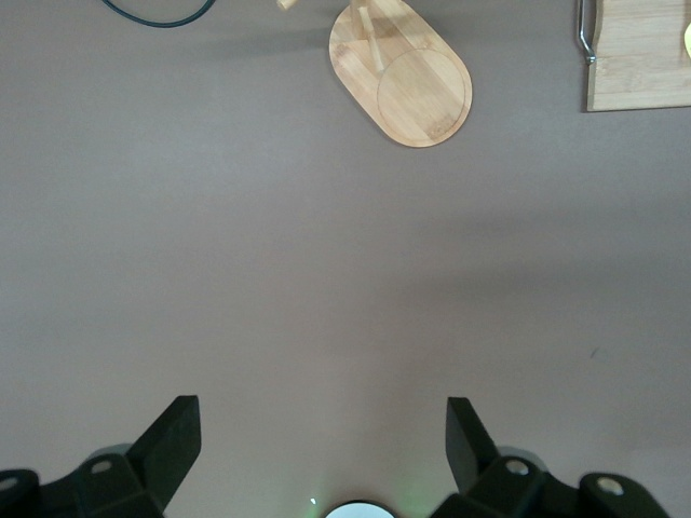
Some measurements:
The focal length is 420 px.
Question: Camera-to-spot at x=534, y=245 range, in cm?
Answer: 61.5 centimetres from the camera.

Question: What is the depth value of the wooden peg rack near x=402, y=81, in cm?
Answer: It's about 56.6 centimetres away.

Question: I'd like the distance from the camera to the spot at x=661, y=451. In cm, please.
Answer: Close to 67.6 centimetres.

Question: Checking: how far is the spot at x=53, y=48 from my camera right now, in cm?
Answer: Approximately 57.7 centimetres.

